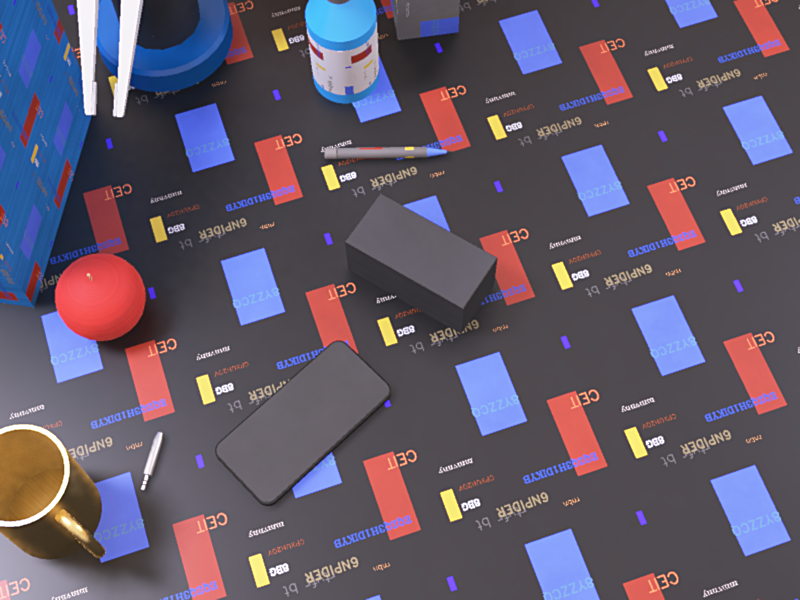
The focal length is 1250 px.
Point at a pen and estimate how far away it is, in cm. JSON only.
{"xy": [382, 152], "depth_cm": 121.5}
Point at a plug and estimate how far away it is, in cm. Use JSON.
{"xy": [152, 458], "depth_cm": 109.1}
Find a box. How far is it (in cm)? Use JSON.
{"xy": [421, 263], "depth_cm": 111.1}
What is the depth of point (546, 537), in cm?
106.5
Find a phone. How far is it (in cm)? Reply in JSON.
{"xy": [302, 422], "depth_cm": 110.2}
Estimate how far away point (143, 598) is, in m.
1.048
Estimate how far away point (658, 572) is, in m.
1.051
